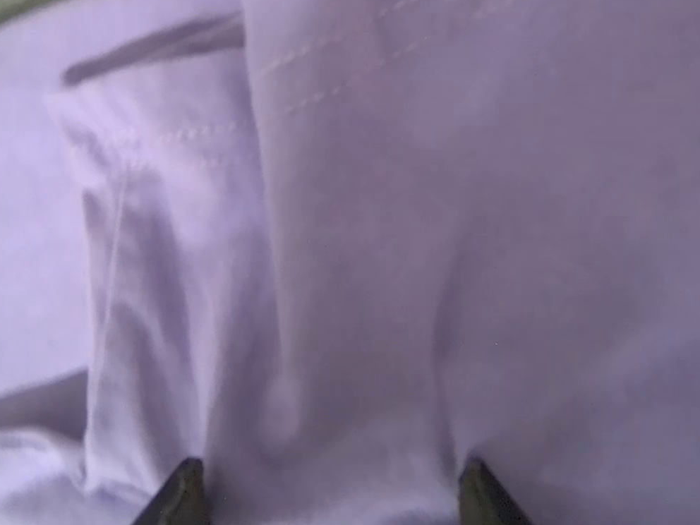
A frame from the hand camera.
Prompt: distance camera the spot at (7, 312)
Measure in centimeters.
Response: about 12.8cm

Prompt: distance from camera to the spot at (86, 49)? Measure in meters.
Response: about 0.112m

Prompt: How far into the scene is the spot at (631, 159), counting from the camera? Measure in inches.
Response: about 3.2in

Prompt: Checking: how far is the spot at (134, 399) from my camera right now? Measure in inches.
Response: about 4.5in

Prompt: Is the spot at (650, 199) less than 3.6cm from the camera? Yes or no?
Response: no

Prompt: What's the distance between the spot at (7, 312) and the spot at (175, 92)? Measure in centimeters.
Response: about 7.7cm

